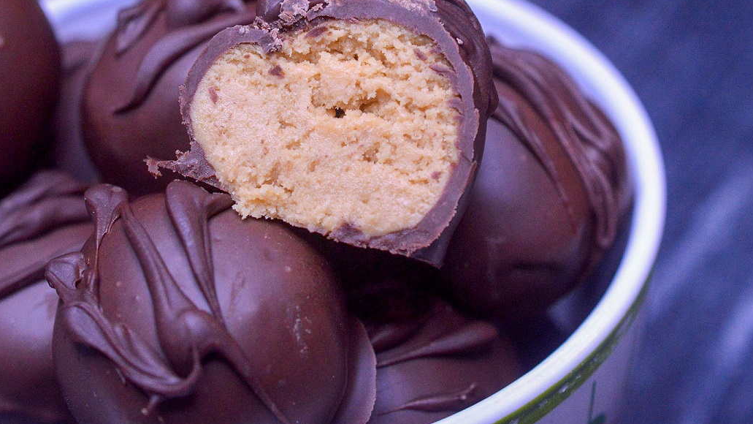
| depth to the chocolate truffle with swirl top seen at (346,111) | 14 cm |
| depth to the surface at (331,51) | 14 cm |
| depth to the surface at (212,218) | 13 cm |
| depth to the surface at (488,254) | 15 cm |
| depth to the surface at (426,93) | 13 cm |
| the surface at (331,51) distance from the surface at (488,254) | 3 cm |
